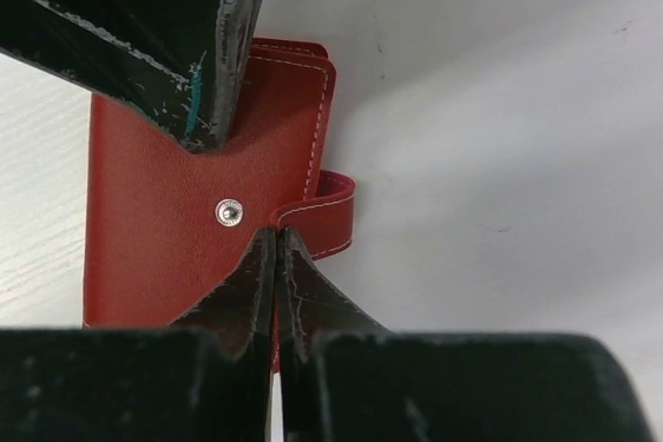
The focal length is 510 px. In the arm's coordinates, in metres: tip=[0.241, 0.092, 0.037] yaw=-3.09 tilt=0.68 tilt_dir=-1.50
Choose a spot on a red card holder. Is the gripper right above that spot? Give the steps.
Red card holder: at (164, 251)
Spot straight below the gripper: (278, 209)
Offset right in the image ~ -0.037 m
Offset up in the image ~ -0.009 m
Image right, in the arm's axes = (cos(yaw), sin(yaw)) = (cos(-3.09), sin(-3.09)) = (-0.999, -0.052)
Image up, in the arm's axes = (-sin(yaw), cos(yaw)) = (0.052, -0.999)
Move = offset right * image right + offset up * image up = -0.037 * (-0.999, -0.052) + (-0.009) * (0.052, -0.999) = (0.036, 0.011) m
New position = tip + move = (0.241, 0.092) + (0.036, 0.011) = (0.277, 0.103) m
Distance to move = sqrt(0.036**2 + 0.011**2) = 0.038 m
Lined up (within 0.02 m)? 0.038 >= 0.02, so no
